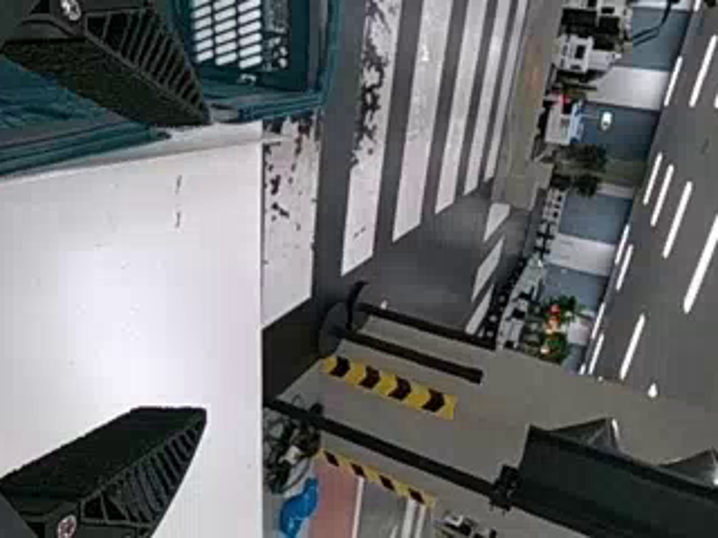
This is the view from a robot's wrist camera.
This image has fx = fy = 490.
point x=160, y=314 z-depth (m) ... 0.5
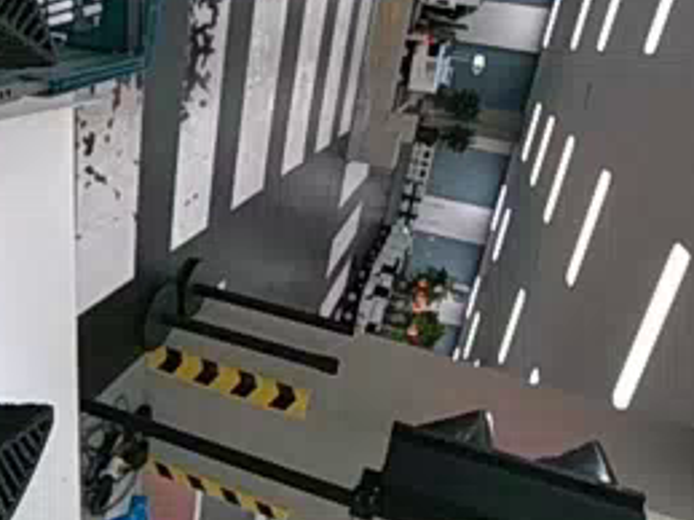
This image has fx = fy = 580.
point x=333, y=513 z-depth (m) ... 2.7
